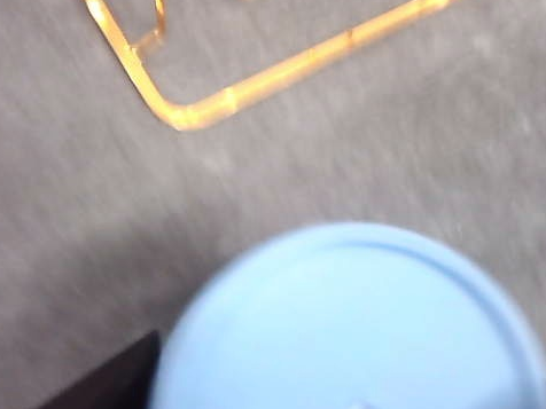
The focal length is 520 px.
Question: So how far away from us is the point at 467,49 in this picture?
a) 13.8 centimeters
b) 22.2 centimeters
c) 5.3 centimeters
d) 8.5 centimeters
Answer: b) 22.2 centimeters

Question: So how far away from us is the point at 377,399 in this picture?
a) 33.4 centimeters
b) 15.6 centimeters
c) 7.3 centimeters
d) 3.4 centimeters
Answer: c) 7.3 centimeters

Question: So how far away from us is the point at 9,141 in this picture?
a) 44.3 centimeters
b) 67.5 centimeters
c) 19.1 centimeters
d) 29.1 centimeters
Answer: c) 19.1 centimeters

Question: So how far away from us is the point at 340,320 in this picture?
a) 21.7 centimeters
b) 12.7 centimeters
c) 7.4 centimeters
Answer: c) 7.4 centimeters

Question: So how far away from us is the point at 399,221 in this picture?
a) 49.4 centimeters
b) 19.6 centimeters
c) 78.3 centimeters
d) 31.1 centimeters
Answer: b) 19.6 centimeters

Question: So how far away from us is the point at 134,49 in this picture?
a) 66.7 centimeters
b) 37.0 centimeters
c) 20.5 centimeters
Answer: c) 20.5 centimeters

